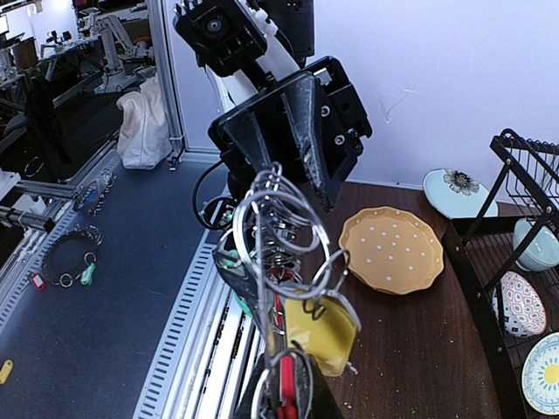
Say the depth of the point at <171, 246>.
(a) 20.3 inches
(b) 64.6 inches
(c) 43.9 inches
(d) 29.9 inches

(a) 20.3 inches

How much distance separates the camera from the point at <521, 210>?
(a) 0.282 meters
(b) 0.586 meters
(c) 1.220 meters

(b) 0.586 meters

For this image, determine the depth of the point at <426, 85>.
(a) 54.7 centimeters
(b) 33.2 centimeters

(a) 54.7 centimeters

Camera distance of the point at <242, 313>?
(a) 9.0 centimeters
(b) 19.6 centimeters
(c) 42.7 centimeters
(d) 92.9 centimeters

(c) 42.7 centimeters

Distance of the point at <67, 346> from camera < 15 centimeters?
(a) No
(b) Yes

(a) No

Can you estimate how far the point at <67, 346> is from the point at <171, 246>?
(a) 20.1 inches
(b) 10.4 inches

(b) 10.4 inches

